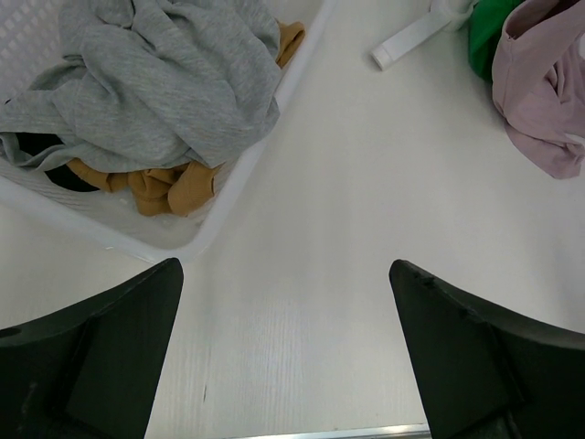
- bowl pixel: no bowl visible
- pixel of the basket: (x=228, y=187)
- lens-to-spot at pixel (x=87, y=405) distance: 80 millimetres
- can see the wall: false
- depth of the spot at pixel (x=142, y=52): 258 millimetres
